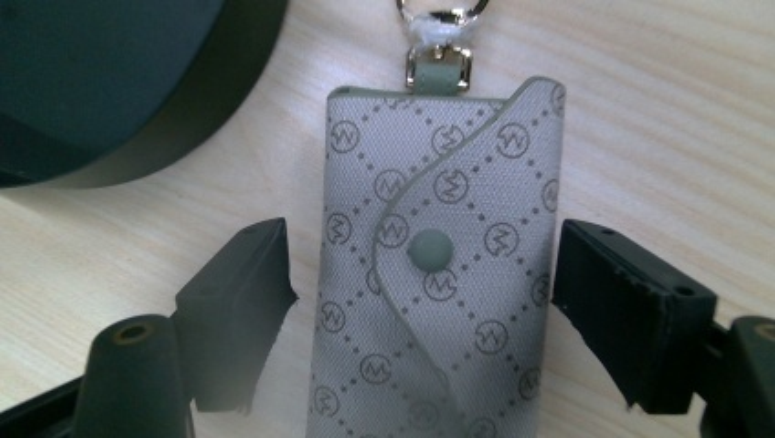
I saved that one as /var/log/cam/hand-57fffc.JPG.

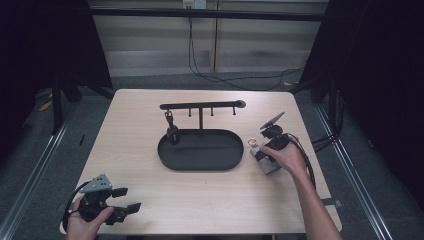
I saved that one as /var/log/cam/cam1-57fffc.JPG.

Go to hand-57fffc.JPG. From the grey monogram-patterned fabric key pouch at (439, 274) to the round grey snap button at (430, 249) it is 0.7 cm.
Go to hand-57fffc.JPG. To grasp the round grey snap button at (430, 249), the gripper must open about 1.1 cm.
